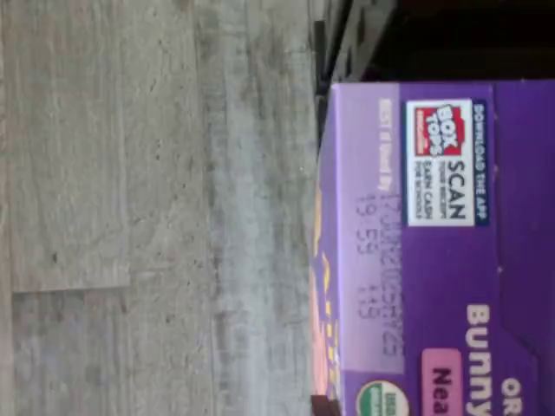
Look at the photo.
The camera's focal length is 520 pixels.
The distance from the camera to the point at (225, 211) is 38.4 centimeters.
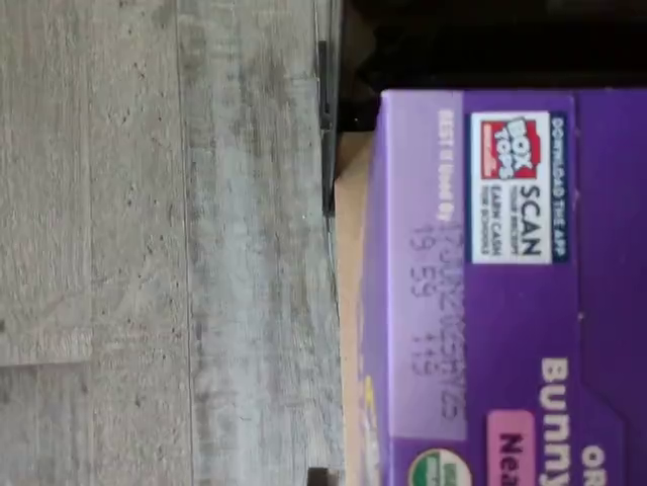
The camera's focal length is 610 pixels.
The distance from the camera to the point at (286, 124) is 38.0 centimeters.
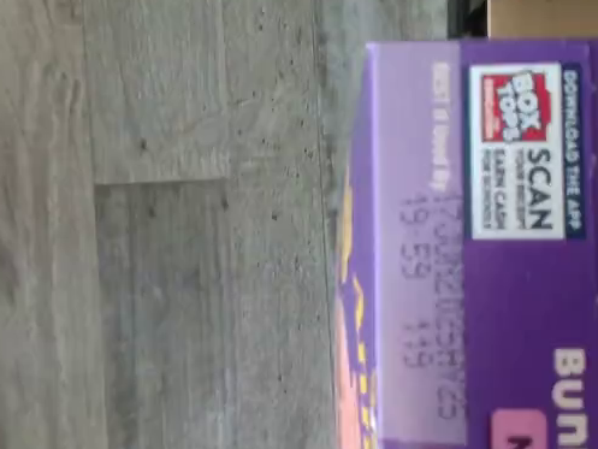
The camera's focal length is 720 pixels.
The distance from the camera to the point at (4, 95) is 45.1 centimeters.
